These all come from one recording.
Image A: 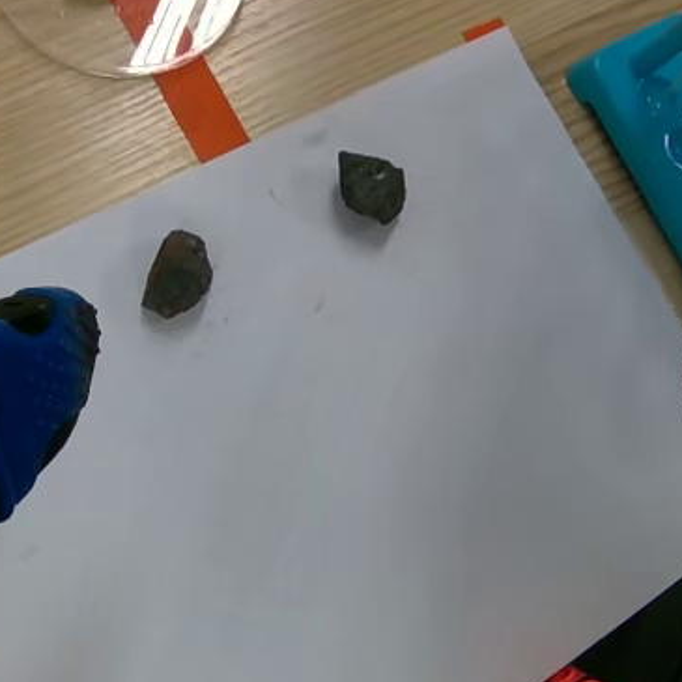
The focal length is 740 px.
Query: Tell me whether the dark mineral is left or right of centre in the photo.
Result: Left.
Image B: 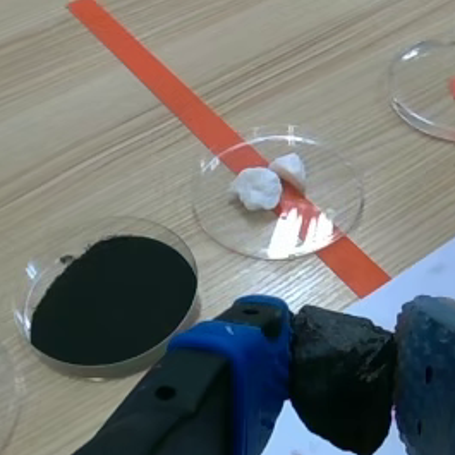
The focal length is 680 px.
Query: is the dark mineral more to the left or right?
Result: Right.
